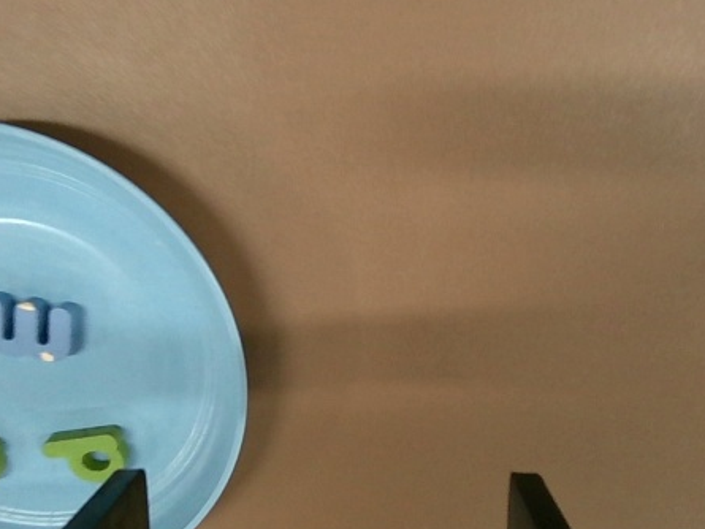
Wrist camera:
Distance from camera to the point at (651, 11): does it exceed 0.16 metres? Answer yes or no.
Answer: yes
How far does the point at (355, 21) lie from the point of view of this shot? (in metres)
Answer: 0.227
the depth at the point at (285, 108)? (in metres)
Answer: 0.236
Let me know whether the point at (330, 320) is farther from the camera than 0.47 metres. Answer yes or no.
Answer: no
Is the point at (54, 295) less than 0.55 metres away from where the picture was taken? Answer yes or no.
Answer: yes
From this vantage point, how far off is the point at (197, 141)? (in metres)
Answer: 0.239
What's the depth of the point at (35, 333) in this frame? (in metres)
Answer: 0.248
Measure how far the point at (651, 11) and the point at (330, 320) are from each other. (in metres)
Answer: 0.171
